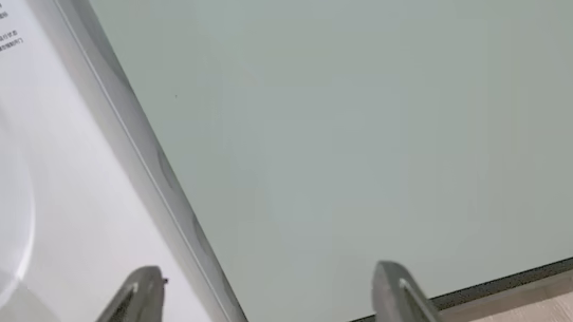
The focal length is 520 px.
How far off is pixel (14, 77) from the washer at (52, 132)? Answer in millimetres. Reply in plain English. Going straight from the washer at (52, 132) to pixel (14, 77) covers 53 mm.
From the camera, how far is the washer at (52, 132)? Answer in millimetres. Reply in plain English. By my estimate, the washer at (52, 132) is 433 mm from the camera.
Work out how far pixel (35, 136) is from the camera's viewpoint. Answer in millimetres. Reply in plain English. The scene depth at pixel (35, 136) is 433 mm.
Which is the more distant of pixel (357, 242) and pixel (193, 69)? Reply in plain English. Out of pixel (357, 242) and pixel (193, 69), the one further from the camera is pixel (357, 242).
Let me know the depth of pixel (307, 140). Answer in millimetres. Reply in plain English. Pixel (307, 140) is at a depth of 475 mm.
Report the depth value at pixel (14, 77). Answer in millimetres. Reply in plain English. The camera sees pixel (14, 77) at a depth of 407 mm.
